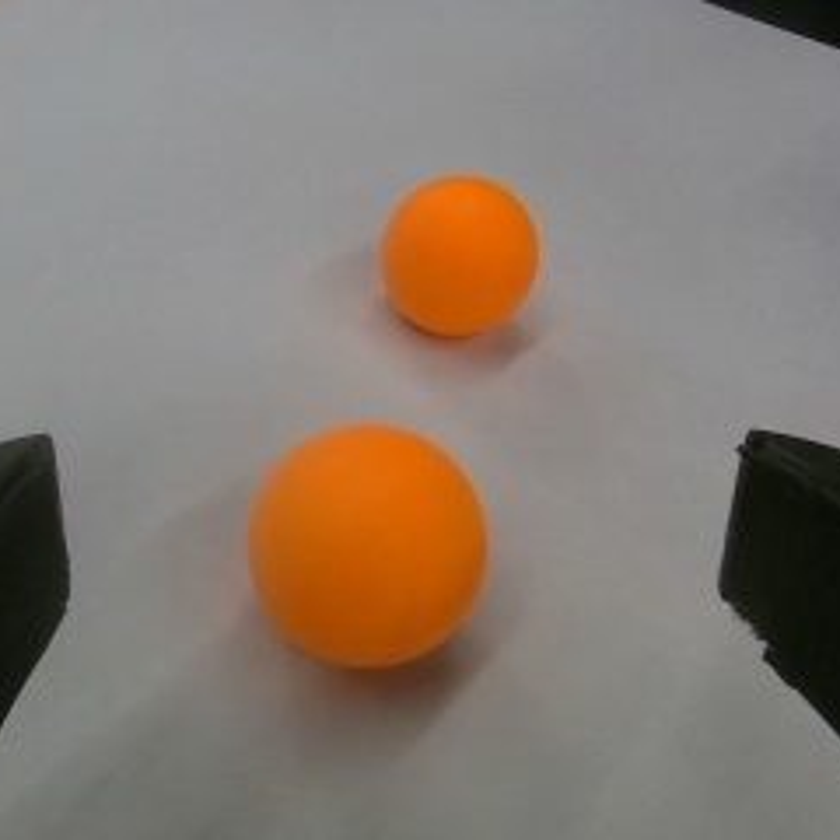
the orange ball at (365, 540) width = 0.037 m
camera depth of the orange ball at (365, 540) = 0.111 m
